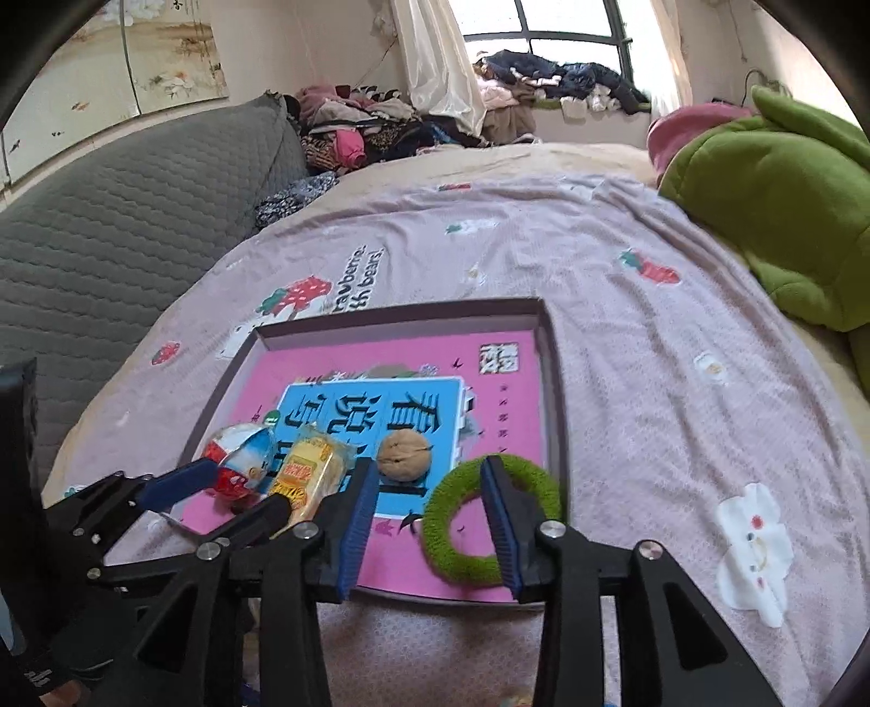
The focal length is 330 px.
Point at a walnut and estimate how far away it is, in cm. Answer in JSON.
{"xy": [405, 454], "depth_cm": 19.2}
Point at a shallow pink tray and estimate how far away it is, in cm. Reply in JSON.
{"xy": [403, 313], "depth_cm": 29.2}
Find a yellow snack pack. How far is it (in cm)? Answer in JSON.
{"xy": [313, 468], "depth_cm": 19.6}
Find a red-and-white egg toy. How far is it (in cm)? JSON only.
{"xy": [240, 463], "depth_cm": 19.6}
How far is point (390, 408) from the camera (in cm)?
25.0
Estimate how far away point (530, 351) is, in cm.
25.3
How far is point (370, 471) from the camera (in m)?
0.114
